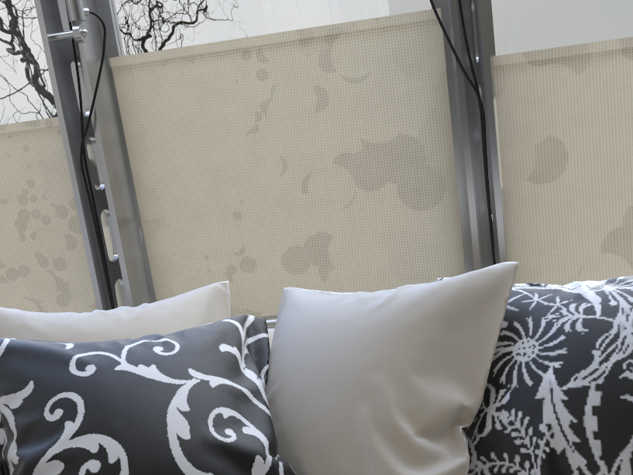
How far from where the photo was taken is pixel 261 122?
2.69 meters

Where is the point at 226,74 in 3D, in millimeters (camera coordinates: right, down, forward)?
(-349, -632, 2666)

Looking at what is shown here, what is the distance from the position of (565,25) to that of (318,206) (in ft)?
3.77

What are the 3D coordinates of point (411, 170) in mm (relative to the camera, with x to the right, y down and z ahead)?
(367, -261, 2661)

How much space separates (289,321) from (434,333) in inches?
13.5

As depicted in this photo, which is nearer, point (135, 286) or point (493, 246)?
point (493, 246)

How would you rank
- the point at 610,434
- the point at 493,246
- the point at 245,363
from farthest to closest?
the point at 493,246 → the point at 245,363 → the point at 610,434

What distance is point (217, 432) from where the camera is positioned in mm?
1116

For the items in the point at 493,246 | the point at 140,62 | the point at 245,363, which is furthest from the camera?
the point at 140,62

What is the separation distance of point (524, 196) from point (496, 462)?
1.67m

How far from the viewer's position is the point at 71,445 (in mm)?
1033

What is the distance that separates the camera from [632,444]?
3.38ft

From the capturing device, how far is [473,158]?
2658 millimetres

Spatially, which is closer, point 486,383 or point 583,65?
point 486,383

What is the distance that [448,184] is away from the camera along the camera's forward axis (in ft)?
8.71

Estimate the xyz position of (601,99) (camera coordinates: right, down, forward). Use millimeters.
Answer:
(1047, -506, 2514)

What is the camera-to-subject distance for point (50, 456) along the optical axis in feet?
3.35

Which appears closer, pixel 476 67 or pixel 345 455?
pixel 345 455

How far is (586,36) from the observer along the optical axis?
253cm

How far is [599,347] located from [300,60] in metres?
1.80

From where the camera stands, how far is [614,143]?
2.54 metres

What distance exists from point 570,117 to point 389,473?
187 cm

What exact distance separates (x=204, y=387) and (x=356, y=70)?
172 centimetres
